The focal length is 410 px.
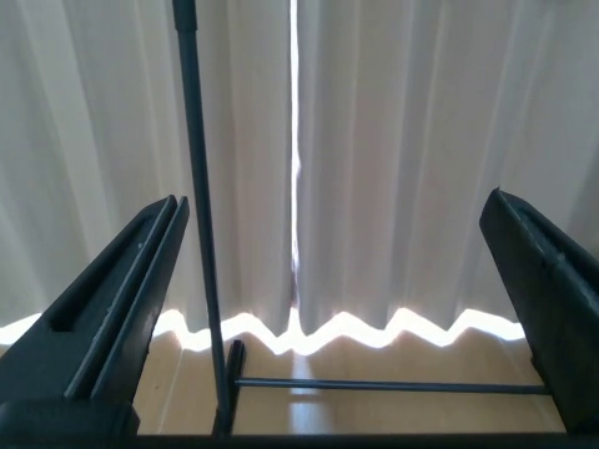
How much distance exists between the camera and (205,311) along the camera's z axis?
101.2cm

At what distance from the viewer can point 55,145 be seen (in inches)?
32.79

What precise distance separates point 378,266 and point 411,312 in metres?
0.193

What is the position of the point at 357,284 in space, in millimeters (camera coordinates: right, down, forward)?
(138, 146, 988)

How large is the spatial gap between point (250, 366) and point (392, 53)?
2.457ft

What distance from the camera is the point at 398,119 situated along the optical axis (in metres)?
0.756

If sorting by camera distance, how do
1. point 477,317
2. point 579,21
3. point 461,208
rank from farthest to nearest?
point 477,317
point 461,208
point 579,21

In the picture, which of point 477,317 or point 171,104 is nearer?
point 171,104

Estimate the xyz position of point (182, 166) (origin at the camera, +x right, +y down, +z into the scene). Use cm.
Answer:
(-23.2, -11.5, 80.7)

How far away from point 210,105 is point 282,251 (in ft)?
1.119

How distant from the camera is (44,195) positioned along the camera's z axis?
2.909ft

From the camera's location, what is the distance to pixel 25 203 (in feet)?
2.911

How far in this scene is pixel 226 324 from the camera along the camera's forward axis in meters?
1.055

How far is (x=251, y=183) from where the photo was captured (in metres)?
0.865

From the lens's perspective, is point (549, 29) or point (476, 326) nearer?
point (549, 29)

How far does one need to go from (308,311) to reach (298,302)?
3.4 centimetres

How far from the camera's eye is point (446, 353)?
0.995 m

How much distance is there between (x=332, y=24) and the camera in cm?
68.0

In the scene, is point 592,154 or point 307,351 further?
point 307,351

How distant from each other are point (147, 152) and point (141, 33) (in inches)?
9.06

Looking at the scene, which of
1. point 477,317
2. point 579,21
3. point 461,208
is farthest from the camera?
point 477,317

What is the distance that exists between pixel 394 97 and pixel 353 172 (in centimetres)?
17.2

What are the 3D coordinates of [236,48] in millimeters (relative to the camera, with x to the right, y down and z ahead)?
(-116, -322, 739)
